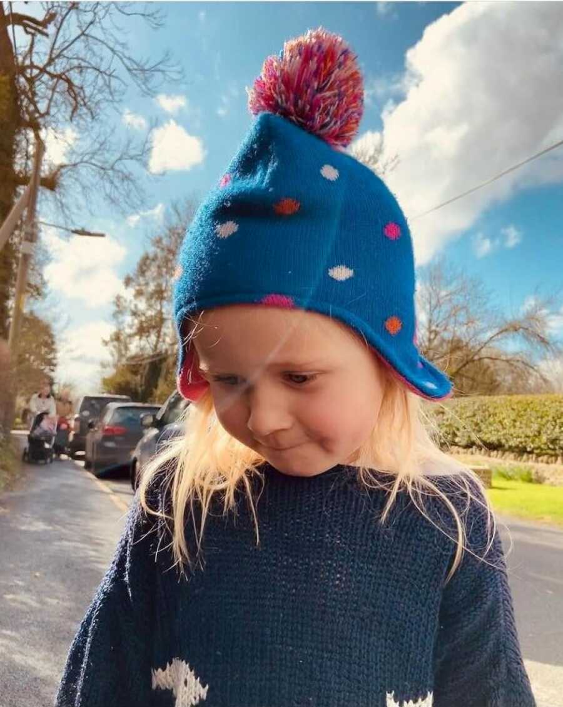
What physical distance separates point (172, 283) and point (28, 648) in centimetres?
215

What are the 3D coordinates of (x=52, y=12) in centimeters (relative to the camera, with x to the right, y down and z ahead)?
(-375, -559, 1039)

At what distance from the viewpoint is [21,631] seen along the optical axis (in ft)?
9.49

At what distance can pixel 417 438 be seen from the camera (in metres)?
1.31

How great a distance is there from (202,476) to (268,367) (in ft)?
1.17

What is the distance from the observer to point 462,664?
43.5 inches

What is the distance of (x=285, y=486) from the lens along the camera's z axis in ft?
3.94

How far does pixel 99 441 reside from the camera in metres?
11.1

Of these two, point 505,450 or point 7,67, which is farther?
point 505,450

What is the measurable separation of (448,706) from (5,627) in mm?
2482

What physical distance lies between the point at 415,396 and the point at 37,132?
37.4 ft

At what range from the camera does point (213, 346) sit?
3.56 ft

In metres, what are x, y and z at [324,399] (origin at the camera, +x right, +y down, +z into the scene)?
(0.07, 0.08, 1.05)

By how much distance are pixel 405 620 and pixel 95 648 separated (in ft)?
1.87

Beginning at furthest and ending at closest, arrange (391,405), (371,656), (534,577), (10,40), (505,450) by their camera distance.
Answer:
(505,450), (10,40), (534,577), (391,405), (371,656)

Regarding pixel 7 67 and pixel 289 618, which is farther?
pixel 7 67

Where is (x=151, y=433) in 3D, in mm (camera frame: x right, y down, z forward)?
(-1410, 867, 6887)

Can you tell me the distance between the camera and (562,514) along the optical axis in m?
8.01

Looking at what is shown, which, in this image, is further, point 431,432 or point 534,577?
point 534,577

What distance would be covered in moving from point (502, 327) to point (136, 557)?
14640mm

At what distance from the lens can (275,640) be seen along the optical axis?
1.06 meters

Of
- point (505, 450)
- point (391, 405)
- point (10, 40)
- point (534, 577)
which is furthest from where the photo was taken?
point (505, 450)

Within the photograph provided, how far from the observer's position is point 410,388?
3.92ft
